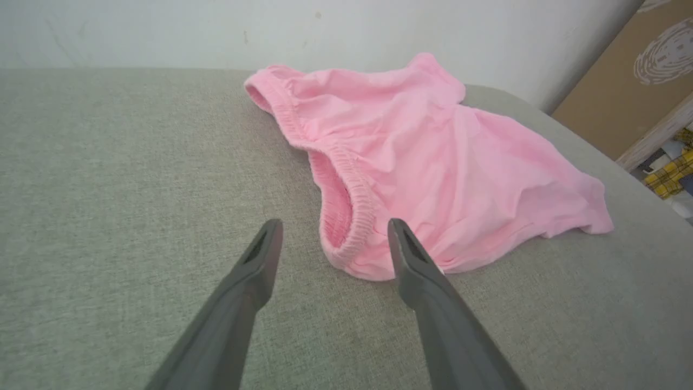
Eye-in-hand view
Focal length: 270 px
Between the spot at pixel (108, 38) and the spot at pixel (470, 234), the one more in the foreground is the spot at pixel (470, 234).
In camera coordinates, the spot at pixel (79, 249) has a depth of 13.1 centimeters.
The distance between the lens and the spot at pixel (372, 122) is 24.5 centimeters.
The spot at pixel (640, 196) lies at a distance from the spot at pixel (108, 38) of about 80.8 centimeters.
The image puts the spot at pixel (640, 196) at a depth of 34.3 centimeters.
The distance between the lens and the spot at pixel (213, 174) is 18.3 centimeters.
The direct distance between the spot at pixel (79, 249) and the spot at pixel (470, 234) works out to 22.6 centimeters.
Looking through the camera, the spot at pixel (266, 197) is about 18.0 centimeters away.
